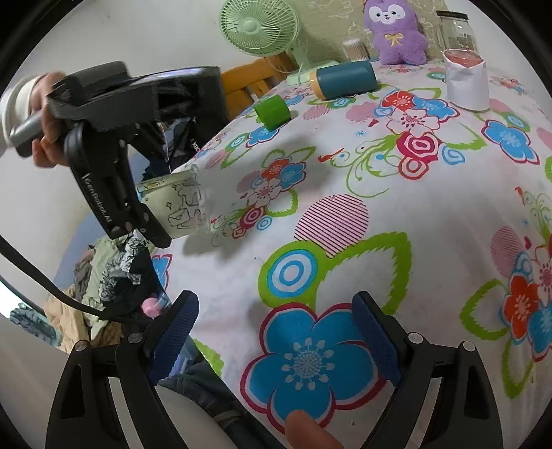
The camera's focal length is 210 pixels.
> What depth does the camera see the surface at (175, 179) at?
17.6 centimetres
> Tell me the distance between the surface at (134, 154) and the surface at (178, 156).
39.2 centimetres
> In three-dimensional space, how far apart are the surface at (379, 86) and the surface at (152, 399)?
43.6 centimetres
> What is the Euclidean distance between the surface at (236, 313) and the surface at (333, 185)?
13.7 centimetres
